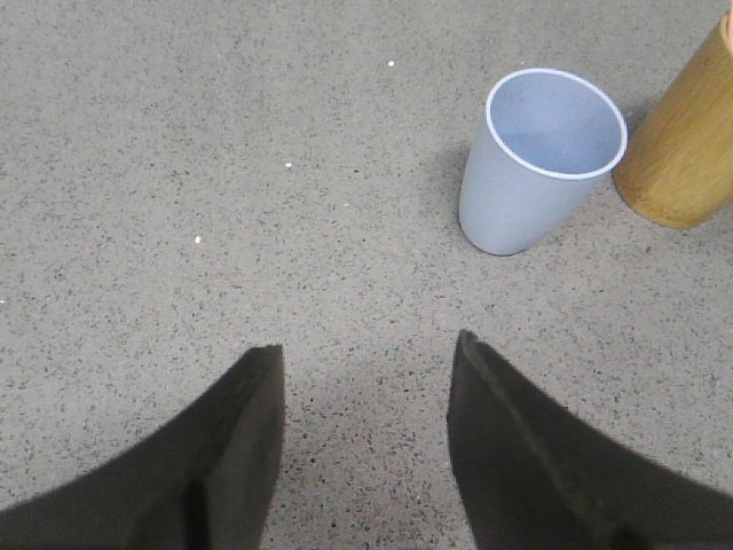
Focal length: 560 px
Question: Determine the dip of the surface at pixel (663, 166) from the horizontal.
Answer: approximately 89 deg

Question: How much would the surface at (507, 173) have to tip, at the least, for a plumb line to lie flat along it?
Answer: approximately 4 deg

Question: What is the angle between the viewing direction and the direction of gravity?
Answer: approximately 28 deg

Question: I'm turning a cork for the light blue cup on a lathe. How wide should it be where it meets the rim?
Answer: approximately 0.074 m

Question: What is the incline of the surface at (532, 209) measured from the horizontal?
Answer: approximately 83 deg

